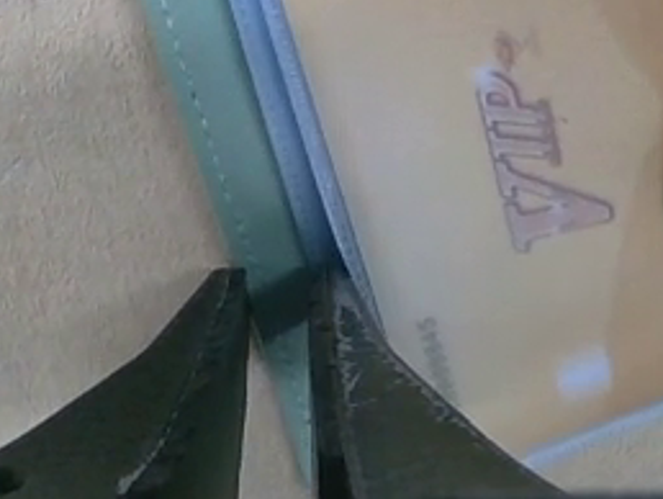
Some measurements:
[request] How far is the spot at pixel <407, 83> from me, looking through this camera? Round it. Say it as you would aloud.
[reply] fourteen centimetres
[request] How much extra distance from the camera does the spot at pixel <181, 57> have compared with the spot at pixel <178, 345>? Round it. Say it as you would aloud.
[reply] three centimetres
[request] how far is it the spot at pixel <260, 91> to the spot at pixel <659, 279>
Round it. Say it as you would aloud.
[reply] seven centimetres
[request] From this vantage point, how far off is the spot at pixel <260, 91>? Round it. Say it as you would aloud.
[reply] fourteen centimetres
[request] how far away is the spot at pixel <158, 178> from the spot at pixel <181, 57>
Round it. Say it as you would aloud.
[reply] two centimetres
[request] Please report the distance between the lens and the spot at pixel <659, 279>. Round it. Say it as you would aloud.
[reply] sixteen centimetres
